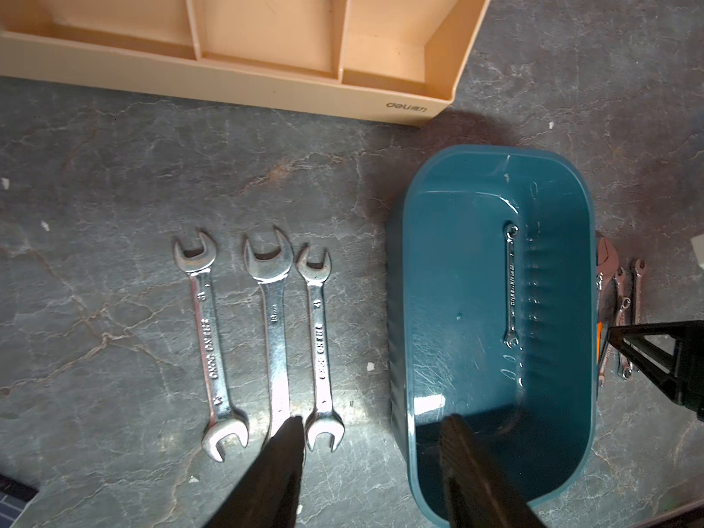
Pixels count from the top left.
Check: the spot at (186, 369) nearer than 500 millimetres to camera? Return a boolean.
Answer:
true
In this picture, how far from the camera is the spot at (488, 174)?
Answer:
around 236 millimetres
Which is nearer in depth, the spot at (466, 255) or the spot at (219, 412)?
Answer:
the spot at (219, 412)
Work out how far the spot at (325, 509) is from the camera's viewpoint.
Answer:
around 242 millimetres
